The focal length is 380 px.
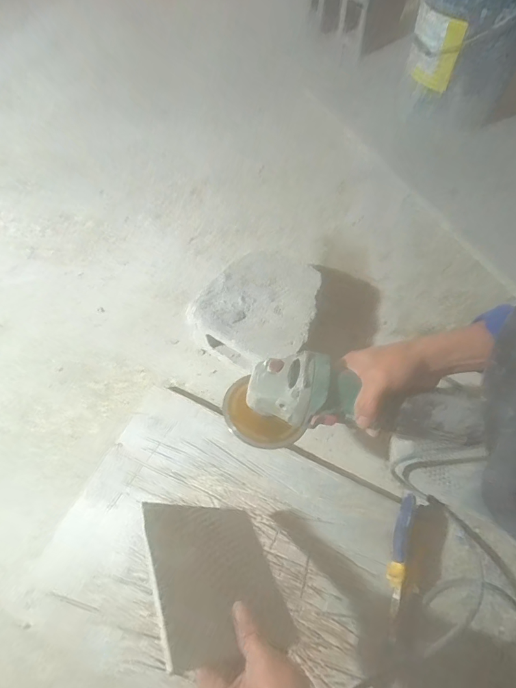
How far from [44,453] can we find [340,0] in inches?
56.65

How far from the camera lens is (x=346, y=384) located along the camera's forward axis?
1.314ft

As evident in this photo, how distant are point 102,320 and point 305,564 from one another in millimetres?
531

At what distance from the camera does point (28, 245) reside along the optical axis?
82.3cm

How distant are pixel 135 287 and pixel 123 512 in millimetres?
416

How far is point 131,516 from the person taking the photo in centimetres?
51.9

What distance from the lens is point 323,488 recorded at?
53.0 centimetres

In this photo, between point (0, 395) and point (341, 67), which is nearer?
point (0, 395)

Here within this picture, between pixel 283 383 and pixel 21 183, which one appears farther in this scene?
pixel 21 183

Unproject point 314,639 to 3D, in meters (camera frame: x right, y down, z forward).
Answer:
(0.067, 0.348, 0.451)

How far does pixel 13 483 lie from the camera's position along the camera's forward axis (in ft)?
1.858

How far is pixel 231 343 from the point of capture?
580 mm

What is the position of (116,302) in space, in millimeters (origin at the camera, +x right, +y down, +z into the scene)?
(-273, -79, 736)

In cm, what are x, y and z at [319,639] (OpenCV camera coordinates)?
(7.2, 34.8, 45.1)

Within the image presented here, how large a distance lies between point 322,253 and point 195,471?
1.604ft

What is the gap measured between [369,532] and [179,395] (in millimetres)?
334

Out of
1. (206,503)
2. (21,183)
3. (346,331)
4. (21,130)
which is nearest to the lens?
(206,503)

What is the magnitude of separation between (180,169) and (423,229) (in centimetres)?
58.9

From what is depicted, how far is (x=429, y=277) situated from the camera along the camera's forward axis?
2.467 feet

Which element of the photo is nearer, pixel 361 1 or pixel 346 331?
pixel 346 331

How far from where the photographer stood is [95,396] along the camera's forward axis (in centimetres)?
63.5

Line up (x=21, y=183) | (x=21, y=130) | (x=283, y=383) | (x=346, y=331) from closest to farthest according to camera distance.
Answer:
(x=283, y=383) < (x=346, y=331) < (x=21, y=183) < (x=21, y=130)

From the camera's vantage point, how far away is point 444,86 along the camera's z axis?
0.904 metres
